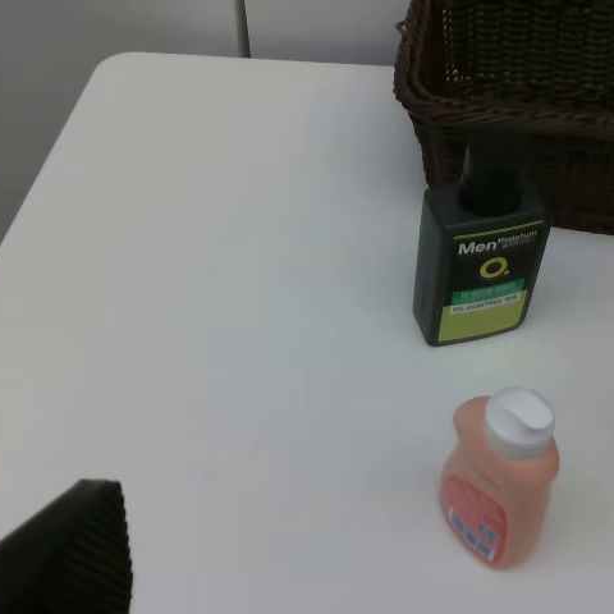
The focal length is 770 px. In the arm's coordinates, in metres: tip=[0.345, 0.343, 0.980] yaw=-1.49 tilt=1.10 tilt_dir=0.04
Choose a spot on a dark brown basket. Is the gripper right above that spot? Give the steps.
Dark brown basket: pixel (581, 115)
Where the gripper would land: below the image
Offset right in the image ≈ 0.157 m
Offset up in the image ≈ 0.362 m
Image right, in the arm's axes = (cos(yaw), sin(yaw)) = (cos(-1.49), sin(-1.49)) = (0.081, -0.997)
Image up, in the arm's axes = (-sin(yaw), cos(yaw)) = (0.997, 0.081)
Move = offset right * image right + offset up * image up = 0.157 * (0.081, -0.997) + 0.362 * (0.997, 0.081) = (0.374, -0.127) m
Target = tip + move = (0.345, 0.343) + (0.374, -0.127) = (0.719, 0.216) m
Length of the move = sqrt(0.374^2 + (-0.127)^2) = 0.395 m
Lined up (within 0.02 m)? 0.395 >= 0.02, so no
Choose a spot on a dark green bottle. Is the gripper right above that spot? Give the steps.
Dark green bottle: pixel (479, 269)
Where the gripper would land: below the image
Offset right in the image ≈ 0.089 m
Offset up in the image ≈ 0.270 m
Image right, in the arm's axes = (cos(yaw), sin(yaw)) = (cos(-1.49), sin(-1.49)) = (0.081, -0.997)
Image up, in the arm's axes = (-sin(yaw), cos(yaw)) = (0.997, 0.081)
Move = offset right * image right + offset up * image up = 0.089 * (0.081, -0.997) + 0.270 * (0.997, 0.081) = (0.276, -0.067) m
Target = tip + move = (0.345, 0.343) + (0.276, -0.067) = (0.621, 0.276) m
Length of the move = sqrt(0.276^2 + (-0.067)^2) = 0.284 m
Lined up (within 0.02 m)? 0.284 >= 0.02, so no
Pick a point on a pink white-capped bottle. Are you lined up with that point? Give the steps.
Pink white-capped bottle: pixel (498, 486)
Where the gripper would land: below the image
Offset right in the image ≈ 0.081 m
Offset up in the image ≈ 0.123 m
Image right, in the arm's axes = (cos(yaw), sin(yaw)) = (cos(-1.49), sin(-1.49)) = (0.081, -0.997)
Image up, in the arm's axes = (-sin(yaw), cos(yaw)) = (0.997, 0.081)
Move = offset right * image right + offset up * image up = 0.081 * (0.081, -0.997) + 0.123 * (0.997, 0.081) = (0.129, -0.071) m
Target = tip + move = (0.345, 0.343) + (0.129, -0.071) = (0.474, 0.272) m
Length of the move = sqrt(0.129^2 + (-0.071)^2) = 0.147 m
Lined up (within 0.02 m)? 0.147 >= 0.02, so no
